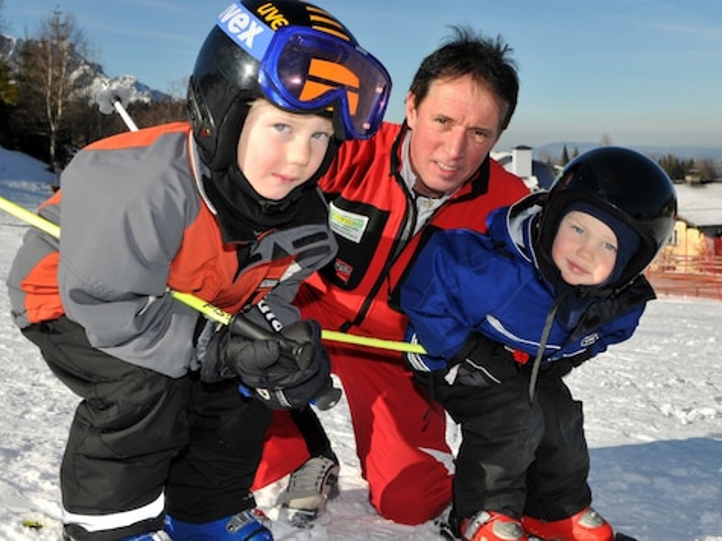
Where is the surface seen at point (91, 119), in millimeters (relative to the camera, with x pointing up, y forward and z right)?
(7406, 37622, -13167)

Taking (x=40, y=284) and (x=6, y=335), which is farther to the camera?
(x=6, y=335)

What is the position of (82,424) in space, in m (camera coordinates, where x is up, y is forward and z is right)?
(-0.44, 2.19, -0.79)

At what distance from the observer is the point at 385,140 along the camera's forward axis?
3513 mm

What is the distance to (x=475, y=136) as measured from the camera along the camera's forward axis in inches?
127

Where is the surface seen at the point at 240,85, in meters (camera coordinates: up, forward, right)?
(0.50, 2.10, -0.33)

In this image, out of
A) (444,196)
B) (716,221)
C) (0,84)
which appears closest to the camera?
(444,196)

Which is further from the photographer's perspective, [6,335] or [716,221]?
[716,221]

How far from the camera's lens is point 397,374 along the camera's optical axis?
3594 millimetres

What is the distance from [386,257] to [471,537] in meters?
1.22

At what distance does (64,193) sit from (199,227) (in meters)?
0.37

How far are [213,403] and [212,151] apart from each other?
0.90m

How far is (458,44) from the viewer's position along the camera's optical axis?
11.0ft

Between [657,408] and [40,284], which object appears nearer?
[40,284]

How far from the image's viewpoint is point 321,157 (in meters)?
2.24

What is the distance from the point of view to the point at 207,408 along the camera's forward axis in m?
2.59

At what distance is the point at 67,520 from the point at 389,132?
2160 mm

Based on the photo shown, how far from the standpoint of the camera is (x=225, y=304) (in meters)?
2.54

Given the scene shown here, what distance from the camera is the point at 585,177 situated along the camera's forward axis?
264cm

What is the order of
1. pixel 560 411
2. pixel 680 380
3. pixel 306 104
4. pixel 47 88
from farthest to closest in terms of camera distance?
pixel 47 88, pixel 680 380, pixel 560 411, pixel 306 104

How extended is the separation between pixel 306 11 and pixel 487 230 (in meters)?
1.15

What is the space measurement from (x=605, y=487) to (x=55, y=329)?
227 centimetres

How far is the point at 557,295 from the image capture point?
2.64 meters
